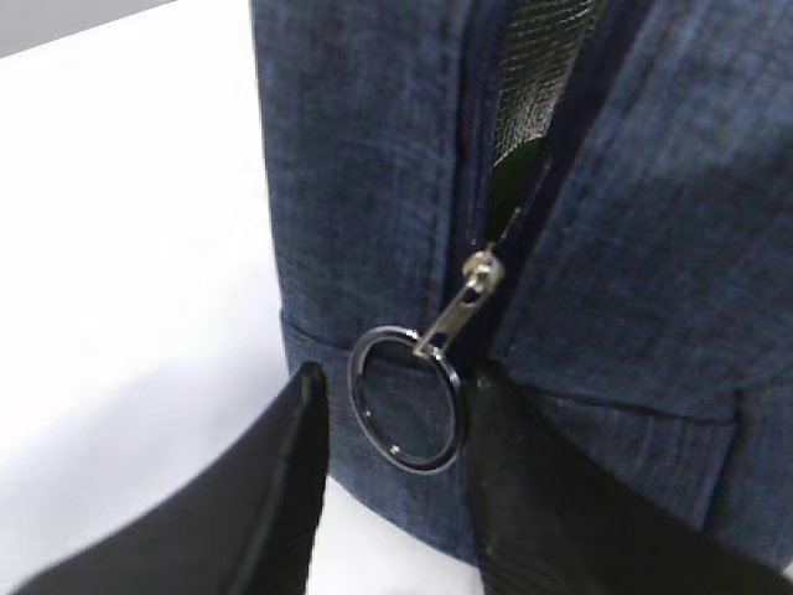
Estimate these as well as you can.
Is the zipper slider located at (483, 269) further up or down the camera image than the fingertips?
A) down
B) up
B)
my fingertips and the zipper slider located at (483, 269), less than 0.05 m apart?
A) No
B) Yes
B)
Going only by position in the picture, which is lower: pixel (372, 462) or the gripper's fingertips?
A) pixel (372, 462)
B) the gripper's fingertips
A)
